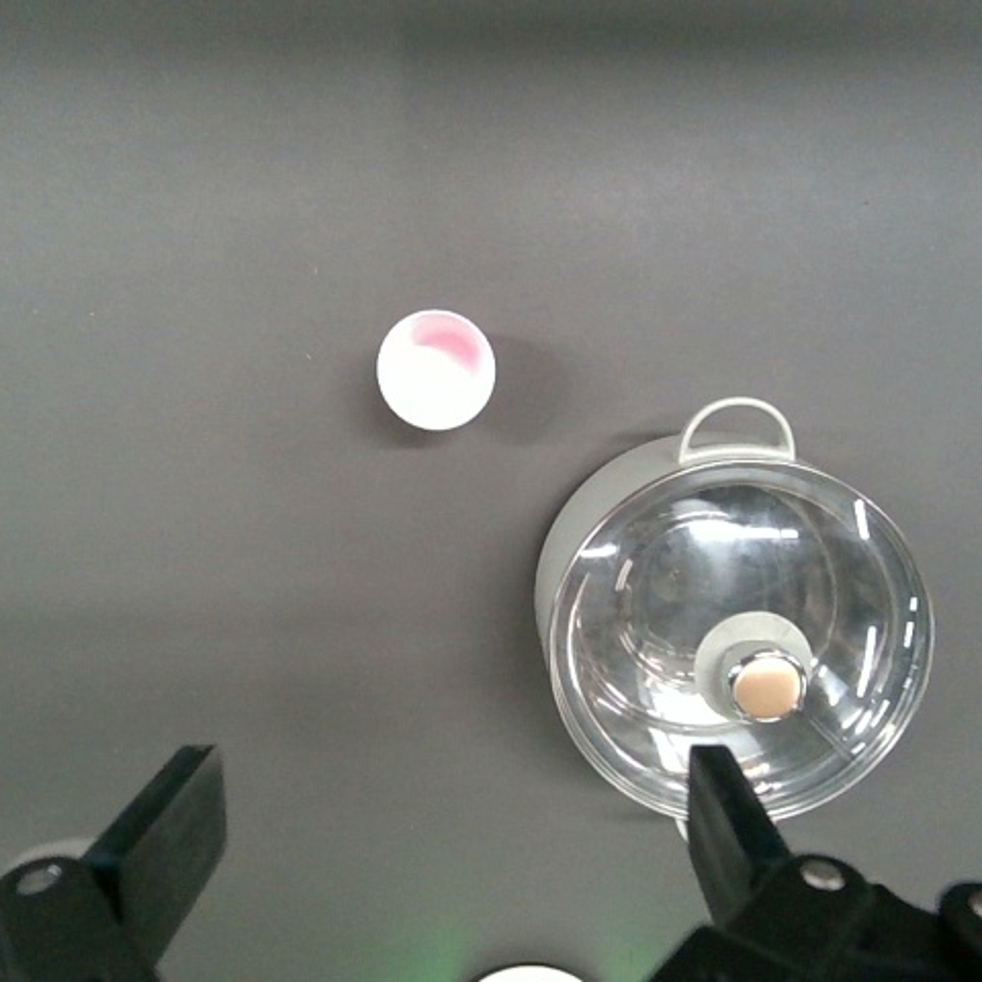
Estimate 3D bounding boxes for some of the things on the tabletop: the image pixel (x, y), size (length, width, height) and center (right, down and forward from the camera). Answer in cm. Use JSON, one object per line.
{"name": "white round object", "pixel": [434, 369], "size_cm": [7.7, 7.7, 6.8], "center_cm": [-3.6, -8.5, 56.0]}

